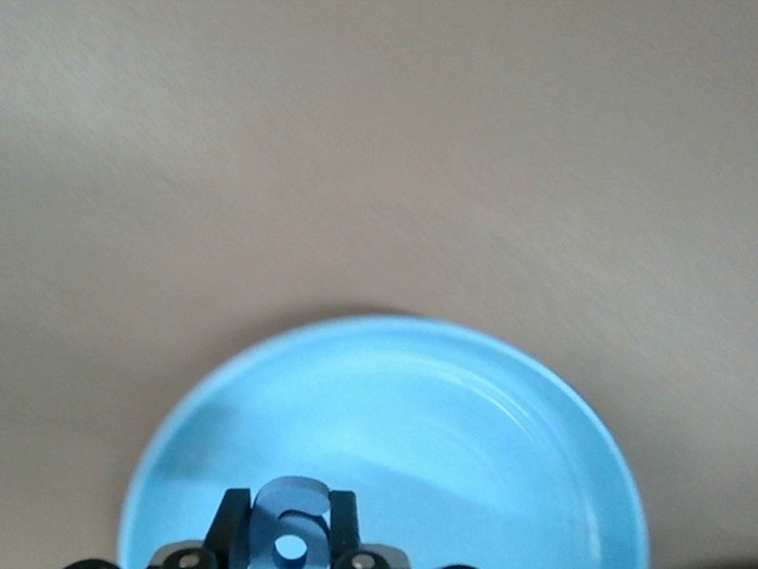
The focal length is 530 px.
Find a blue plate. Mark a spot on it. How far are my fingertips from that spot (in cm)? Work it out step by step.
Where the fingertips would meet: at (289, 537), depth ≈ 16.4 cm
Blue plate: at (478, 463), depth ≈ 20.7 cm
Forward = object depth − fingertip depth = 20.7 − 16.4 = 4.3 cm
Right of the fingertips ≈ 7.1 cm
Down from the fingertips ≈ -1.2 cm
Total distance = √(forward² + right² + down²) = √(4.3² + 7.1² + (-1.2)²) = 8.4 cm
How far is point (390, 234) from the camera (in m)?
0.200
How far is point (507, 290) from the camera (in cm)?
20.3
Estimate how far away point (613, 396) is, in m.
0.208
